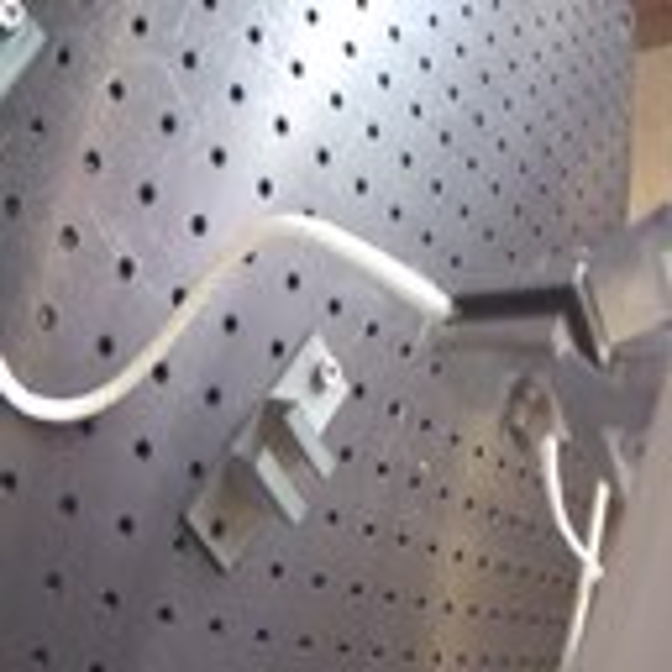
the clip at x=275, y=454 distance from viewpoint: 236mm
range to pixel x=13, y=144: 178mm
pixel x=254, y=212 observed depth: 240mm
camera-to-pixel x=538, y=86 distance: 366mm
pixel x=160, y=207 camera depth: 214mm
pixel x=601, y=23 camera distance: 429mm
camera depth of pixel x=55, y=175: 189mm
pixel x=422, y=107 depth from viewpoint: 299mm
